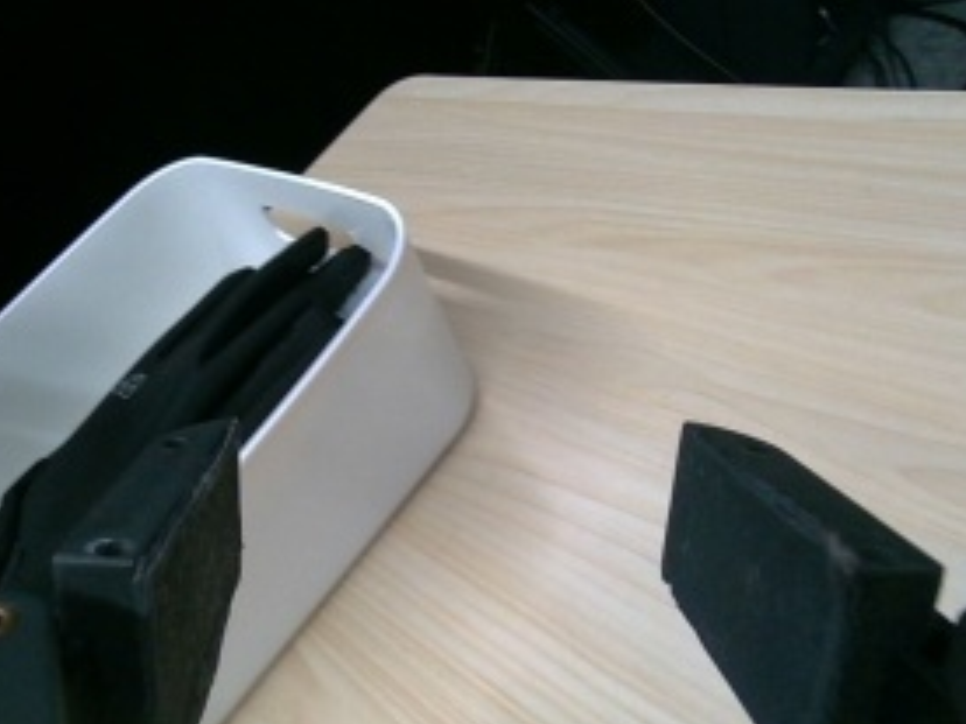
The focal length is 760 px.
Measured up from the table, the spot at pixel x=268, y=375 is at 10 cm.
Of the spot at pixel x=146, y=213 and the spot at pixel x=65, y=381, the spot at pixel x=65, y=381 is lower.
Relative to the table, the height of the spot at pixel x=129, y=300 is 6 cm.
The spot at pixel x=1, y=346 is 9 cm above the table.
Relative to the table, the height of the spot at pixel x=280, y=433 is 9 cm.
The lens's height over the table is 25 cm.
